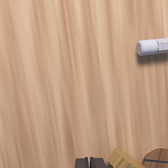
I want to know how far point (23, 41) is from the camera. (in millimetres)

136

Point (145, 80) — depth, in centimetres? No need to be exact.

16

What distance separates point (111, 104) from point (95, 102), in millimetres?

11

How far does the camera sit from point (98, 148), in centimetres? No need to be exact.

16

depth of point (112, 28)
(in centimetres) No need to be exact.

15

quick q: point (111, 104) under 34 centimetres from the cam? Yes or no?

Yes

